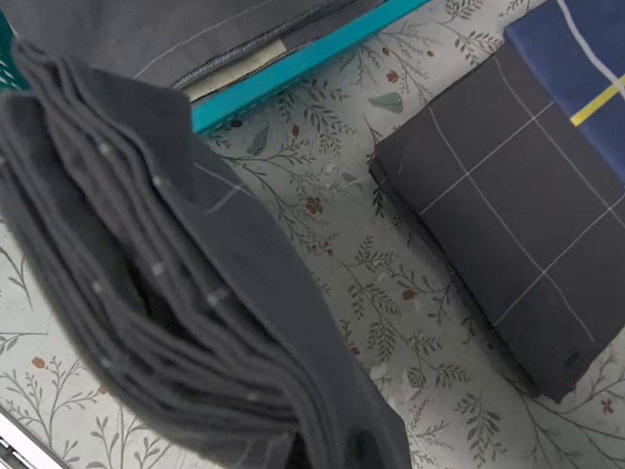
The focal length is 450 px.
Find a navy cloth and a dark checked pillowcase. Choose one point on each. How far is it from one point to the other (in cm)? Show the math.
Navy cloth: at (619, 37), depth ≈ 45.3 cm
Dark checked pillowcase: at (489, 170), depth ≈ 38.3 cm
Gap in the image plane ≈ 20.2 cm
Depth gap = 45.3 − 38.3 = 7.0 cm
Distance = √(gap in the image plane² + depth gap²) = √(20.2² + 7.0²) = 21.4 cm
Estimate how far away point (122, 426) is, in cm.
30.1
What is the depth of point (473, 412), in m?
0.348
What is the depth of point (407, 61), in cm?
41.7
